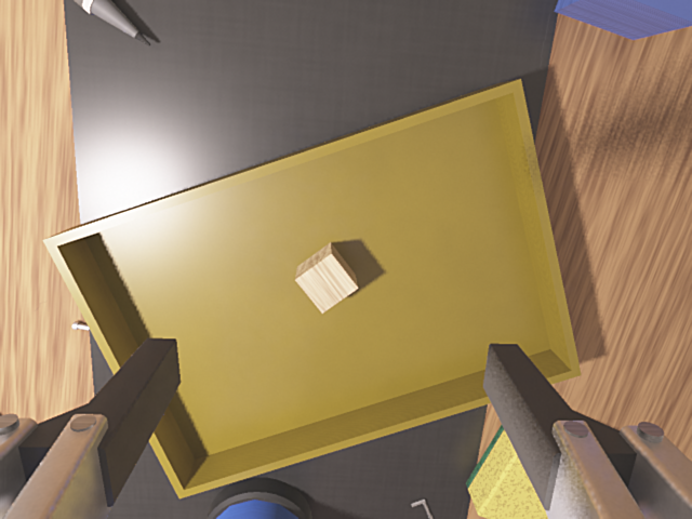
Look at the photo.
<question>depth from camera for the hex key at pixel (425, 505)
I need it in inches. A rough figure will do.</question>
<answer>17in.</answer>
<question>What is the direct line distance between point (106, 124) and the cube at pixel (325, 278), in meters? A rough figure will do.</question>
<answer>0.18m.</answer>
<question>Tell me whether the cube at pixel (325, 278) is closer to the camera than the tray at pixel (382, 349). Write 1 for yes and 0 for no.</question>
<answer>1</answer>
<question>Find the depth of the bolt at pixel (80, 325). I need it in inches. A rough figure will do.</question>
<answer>14in.</answer>
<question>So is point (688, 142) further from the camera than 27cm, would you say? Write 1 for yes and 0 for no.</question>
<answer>1</answer>
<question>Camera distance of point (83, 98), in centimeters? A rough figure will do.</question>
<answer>32cm.</answer>
